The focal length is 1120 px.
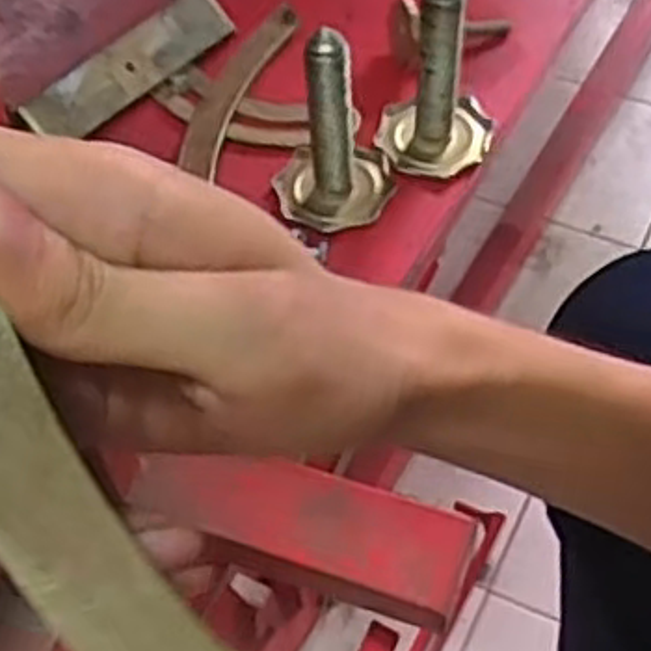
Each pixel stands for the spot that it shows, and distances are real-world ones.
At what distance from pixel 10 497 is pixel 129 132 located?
419 millimetres

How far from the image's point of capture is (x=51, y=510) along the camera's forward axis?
0.602 feet

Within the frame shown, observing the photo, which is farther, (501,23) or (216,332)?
(501,23)

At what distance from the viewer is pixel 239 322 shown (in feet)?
0.61

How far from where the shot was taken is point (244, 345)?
188mm

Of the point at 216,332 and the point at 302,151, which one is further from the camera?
the point at 302,151

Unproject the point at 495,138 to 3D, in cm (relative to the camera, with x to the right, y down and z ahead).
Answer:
(8.3, -9.1, 56.1)

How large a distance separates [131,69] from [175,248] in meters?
0.41

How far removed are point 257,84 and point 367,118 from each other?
0.06 meters

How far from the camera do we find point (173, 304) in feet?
0.61

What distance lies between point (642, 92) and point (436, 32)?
0.85m

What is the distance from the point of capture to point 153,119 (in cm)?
57.7

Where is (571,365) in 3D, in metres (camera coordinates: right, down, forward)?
(0.060, 0.010, 0.275)

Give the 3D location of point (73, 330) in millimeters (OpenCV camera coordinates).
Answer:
(-42, 1, 183)

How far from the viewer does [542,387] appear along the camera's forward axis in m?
0.26

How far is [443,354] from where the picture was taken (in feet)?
0.81

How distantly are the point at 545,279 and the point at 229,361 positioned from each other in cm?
96.4

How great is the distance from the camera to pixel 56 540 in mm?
184

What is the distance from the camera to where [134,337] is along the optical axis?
186 mm
